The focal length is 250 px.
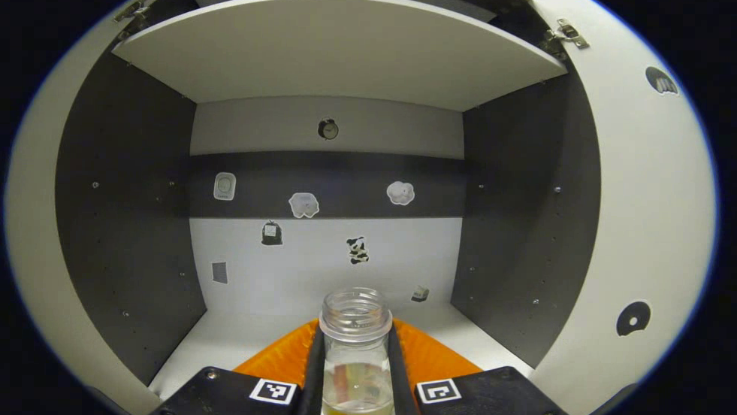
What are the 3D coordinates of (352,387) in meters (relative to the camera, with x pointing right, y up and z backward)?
(-0.007, -0.117, -0.101)

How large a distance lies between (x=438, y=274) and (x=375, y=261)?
127 mm

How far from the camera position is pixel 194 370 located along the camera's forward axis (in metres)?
0.173

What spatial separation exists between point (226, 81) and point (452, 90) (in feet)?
1.068

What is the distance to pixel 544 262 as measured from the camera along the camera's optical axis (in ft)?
0.730

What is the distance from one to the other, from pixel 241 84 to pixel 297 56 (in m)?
0.114

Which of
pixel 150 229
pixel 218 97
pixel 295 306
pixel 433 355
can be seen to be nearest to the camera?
pixel 433 355

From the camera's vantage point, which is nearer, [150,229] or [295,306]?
[150,229]

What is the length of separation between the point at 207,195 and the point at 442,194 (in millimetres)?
388

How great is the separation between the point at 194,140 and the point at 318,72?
0.239 meters

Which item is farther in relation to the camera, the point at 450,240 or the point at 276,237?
the point at 450,240

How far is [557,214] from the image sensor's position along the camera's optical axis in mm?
208

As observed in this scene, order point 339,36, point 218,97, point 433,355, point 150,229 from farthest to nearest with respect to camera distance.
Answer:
point 218,97
point 150,229
point 339,36
point 433,355

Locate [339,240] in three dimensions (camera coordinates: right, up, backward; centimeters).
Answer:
(-4.6, -6.0, -37.1)

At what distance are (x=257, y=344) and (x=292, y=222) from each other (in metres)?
0.224

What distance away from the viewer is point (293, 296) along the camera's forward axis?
368 mm

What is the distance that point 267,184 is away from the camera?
1.119 feet

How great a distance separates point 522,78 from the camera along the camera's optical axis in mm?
216

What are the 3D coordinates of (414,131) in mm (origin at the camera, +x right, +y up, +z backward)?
(76, 143, -375)

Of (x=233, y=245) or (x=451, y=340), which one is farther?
(x=233, y=245)

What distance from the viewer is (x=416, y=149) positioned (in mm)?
378

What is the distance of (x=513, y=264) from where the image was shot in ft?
0.908

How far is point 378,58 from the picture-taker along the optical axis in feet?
0.741
